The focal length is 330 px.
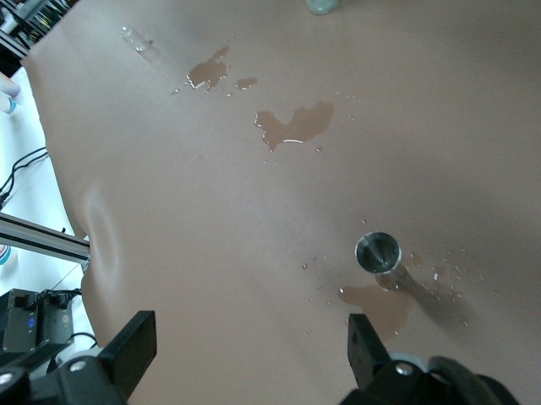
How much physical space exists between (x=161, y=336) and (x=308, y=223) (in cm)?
32.3

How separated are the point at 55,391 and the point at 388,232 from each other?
442mm

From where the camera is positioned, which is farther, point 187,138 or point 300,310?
point 187,138

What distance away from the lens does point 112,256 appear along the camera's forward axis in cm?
70.1

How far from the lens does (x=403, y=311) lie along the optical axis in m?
0.43

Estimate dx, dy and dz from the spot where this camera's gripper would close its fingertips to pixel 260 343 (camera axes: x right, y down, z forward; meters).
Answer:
(-0.008, 0.145, 0.327)

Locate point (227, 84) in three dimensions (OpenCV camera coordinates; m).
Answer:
(-0.104, -0.280, 0.754)

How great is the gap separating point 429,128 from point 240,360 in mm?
460

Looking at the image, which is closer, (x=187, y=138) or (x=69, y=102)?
(x=187, y=138)

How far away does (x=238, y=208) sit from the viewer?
605 mm

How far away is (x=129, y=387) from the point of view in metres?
0.12

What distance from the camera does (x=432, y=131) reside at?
50.2cm

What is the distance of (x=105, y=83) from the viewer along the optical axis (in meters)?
1.01

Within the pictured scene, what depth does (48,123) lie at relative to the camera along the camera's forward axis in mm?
1077

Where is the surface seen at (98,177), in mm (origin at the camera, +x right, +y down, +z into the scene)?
(-448, -73, 835)

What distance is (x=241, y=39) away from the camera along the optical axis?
799 millimetres

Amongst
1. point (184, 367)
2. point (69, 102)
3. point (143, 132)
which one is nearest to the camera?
point (184, 367)

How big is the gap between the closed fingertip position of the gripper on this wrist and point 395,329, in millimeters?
324

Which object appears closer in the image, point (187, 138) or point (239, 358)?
point (239, 358)

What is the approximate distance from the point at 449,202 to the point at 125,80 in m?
0.93

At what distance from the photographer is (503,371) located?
0.36 m

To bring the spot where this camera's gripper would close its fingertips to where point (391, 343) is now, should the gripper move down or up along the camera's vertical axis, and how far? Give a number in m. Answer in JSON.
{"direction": "down", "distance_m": 0.115}

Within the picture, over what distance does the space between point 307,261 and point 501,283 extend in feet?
0.83

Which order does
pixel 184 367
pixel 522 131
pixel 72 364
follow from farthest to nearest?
pixel 184 367 > pixel 522 131 > pixel 72 364

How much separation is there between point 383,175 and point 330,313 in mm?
224

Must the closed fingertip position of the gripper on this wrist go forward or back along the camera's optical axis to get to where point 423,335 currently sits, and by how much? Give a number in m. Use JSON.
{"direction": "forward", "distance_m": 0.243}

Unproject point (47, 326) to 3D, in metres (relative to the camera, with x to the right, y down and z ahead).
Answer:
(-0.445, 0.238, 0.641)
